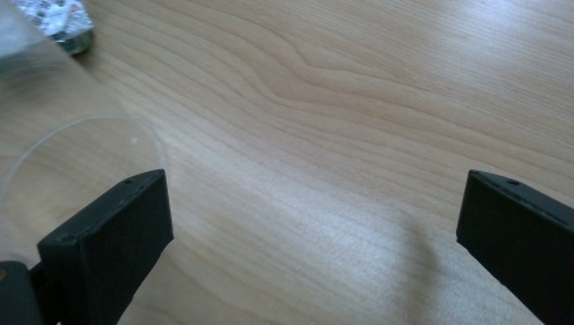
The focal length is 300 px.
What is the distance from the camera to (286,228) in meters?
0.113

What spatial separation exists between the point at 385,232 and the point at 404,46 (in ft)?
0.332

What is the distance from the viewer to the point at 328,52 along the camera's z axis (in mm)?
154

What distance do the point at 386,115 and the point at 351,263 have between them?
2.71 inches

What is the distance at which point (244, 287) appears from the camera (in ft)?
0.338

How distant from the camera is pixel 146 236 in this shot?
0.073 metres

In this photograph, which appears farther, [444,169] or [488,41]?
[488,41]

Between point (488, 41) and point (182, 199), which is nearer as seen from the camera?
point (182, 199)

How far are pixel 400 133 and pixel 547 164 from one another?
6.2 cm

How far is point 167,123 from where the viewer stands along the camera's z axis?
0.136 metres

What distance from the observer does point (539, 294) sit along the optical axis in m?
0.065

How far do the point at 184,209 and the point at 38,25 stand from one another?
0.441 ft

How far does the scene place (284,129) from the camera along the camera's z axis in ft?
0.437

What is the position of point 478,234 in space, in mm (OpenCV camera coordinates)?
(53, 20, 80)

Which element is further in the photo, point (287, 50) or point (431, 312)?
point (287, 50)

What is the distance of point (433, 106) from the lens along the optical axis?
0.138 metres

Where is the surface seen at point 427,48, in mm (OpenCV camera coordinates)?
(74, -60, 155)

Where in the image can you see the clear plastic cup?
(48,122)
